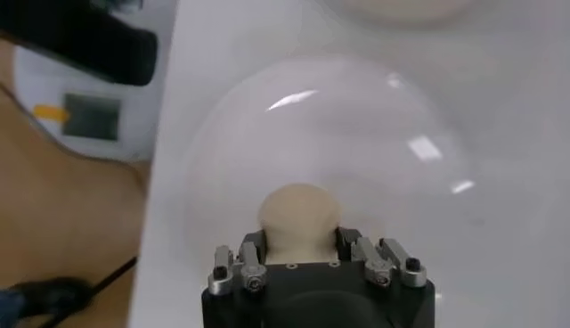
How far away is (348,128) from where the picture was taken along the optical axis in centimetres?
34.1

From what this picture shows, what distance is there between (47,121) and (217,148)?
2.564 feet

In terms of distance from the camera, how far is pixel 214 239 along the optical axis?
322 mm

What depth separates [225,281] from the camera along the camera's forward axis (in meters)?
0.14

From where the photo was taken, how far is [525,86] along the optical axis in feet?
1.20

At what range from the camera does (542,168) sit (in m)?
0.36

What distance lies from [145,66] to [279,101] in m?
0.68

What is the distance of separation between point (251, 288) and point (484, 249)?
327 mm

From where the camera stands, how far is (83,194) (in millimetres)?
1012

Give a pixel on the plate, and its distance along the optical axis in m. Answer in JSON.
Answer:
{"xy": [356, 135], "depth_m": 0.342}

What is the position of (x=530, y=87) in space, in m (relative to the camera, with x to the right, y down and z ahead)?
(0.307, -0.103, 0.367)

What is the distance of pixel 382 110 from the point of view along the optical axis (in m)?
0.34

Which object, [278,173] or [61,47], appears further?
[61,47]

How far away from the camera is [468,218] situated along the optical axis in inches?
13.70

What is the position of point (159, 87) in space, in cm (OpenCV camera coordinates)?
(-36.9, -23.7, 84.6)

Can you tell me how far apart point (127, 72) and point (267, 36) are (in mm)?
630

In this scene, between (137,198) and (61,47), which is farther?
(137,198)

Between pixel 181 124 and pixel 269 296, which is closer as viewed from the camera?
pixel 269 296
